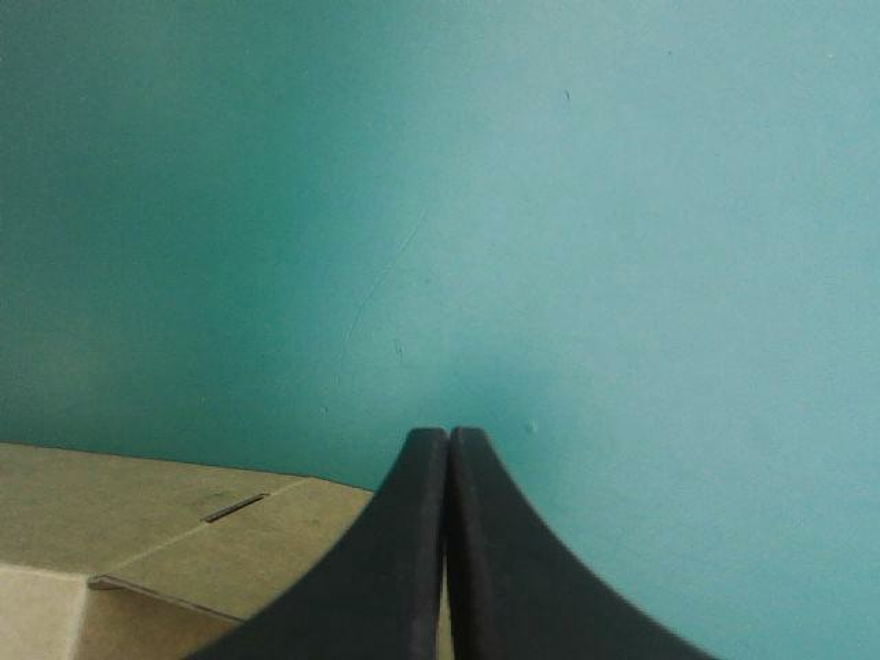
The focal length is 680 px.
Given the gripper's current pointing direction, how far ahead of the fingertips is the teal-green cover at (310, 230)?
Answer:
23.3 cm.
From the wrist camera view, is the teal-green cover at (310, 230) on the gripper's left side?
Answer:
Yes.
